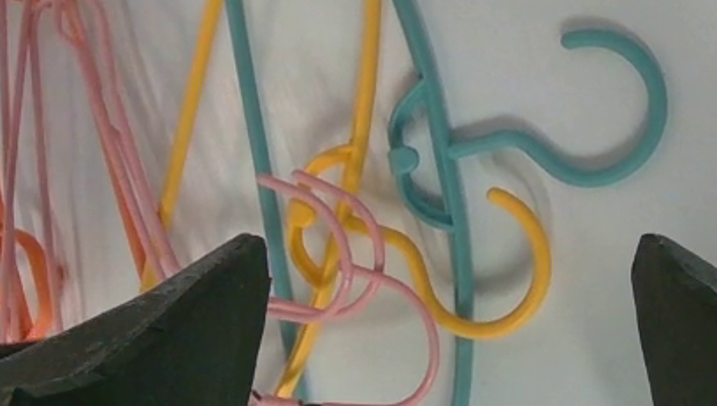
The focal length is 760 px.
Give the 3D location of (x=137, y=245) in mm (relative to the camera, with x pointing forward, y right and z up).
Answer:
(395, -107, -20)

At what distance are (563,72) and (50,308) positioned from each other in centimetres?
29.9

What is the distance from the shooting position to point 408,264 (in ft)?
1.040

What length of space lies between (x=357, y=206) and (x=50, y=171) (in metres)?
0.191

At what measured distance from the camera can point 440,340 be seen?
12.36 inches

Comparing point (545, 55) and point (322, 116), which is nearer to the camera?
point (545, 55)

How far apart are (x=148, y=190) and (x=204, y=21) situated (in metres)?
0.089

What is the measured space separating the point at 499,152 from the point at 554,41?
0.048 metres

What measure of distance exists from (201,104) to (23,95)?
0.402 feet

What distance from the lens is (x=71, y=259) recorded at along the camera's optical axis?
0.419m

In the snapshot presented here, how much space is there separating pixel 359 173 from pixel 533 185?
2.99 inches

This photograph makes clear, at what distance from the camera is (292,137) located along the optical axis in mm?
346

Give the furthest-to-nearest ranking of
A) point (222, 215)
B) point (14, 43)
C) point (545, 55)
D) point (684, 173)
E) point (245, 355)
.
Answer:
point (14, 43), point (222, 215), point (545, 55), point (684, 173), point (245, 355)

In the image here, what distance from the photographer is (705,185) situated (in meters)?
0.256

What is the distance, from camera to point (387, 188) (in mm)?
321

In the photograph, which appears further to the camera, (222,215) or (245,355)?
(222,215)

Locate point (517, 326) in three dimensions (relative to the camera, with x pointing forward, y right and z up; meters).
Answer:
(0.292, 0.062, -0.048)

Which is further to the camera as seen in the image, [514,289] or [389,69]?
[389,69]

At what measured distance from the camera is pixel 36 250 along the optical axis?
0.431 metres

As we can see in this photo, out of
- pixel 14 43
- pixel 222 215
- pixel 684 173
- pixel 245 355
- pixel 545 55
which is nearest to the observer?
pixel 245 355

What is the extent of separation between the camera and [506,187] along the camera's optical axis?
29.5 centimetres

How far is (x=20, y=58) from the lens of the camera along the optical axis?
1.416 ft

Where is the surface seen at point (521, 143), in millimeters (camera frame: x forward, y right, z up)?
(289, 64, 23)
